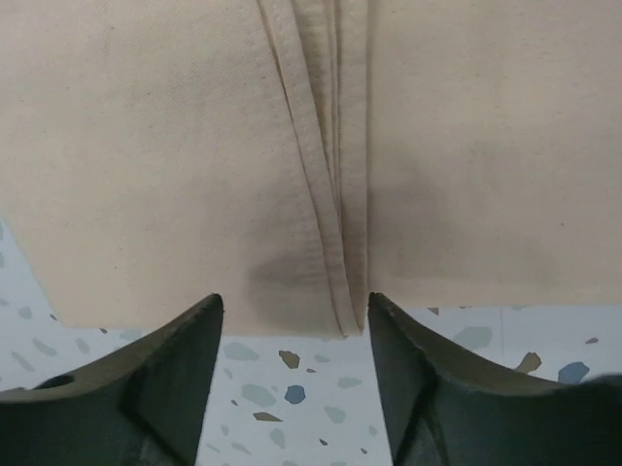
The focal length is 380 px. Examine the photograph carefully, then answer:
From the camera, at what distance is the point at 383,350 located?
124 mm

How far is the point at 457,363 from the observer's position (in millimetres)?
81

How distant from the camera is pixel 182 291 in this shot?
17.7 cm

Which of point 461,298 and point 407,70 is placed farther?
point 461,298

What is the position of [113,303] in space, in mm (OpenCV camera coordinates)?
(-103, 34, 190)

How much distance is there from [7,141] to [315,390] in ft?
0.622

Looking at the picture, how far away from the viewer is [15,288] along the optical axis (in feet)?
0.761

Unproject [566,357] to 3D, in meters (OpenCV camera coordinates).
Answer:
(0.118, 0.058, 0.178)

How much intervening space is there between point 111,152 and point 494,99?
0.146 meters

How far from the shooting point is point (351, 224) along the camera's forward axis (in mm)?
154

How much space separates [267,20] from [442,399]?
11.3 centimetres

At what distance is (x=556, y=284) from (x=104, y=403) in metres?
0.170

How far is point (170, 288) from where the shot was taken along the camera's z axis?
0.177 m

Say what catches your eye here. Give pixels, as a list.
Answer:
- wrap [147,146]

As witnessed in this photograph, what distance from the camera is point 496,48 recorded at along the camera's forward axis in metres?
0.127

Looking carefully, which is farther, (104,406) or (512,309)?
(512,309)

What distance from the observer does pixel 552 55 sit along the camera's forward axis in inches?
4.95

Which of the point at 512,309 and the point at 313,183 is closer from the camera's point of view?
the point at 313,183
